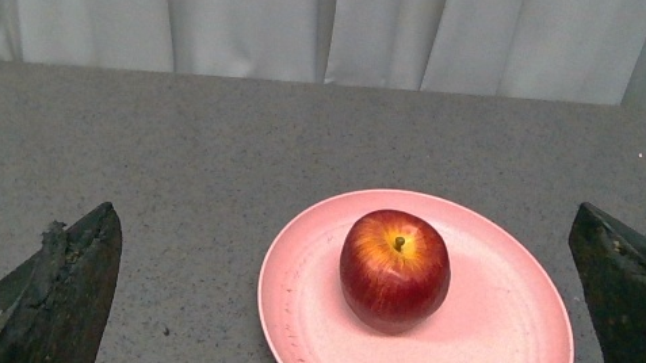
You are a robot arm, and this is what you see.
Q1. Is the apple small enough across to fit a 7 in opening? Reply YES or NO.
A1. YES

